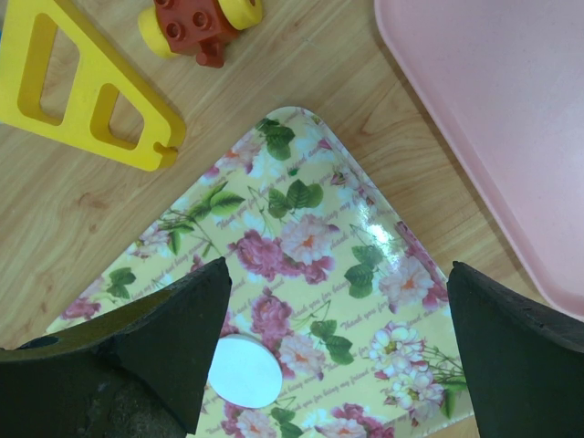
end effector approach distance the pink tray near [553, 81] = 0.095 m.
jaw tip to the floral tray near [338, 298] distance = 0.105 m.
the pink tray near [553, 81] left or right of hand = Right.
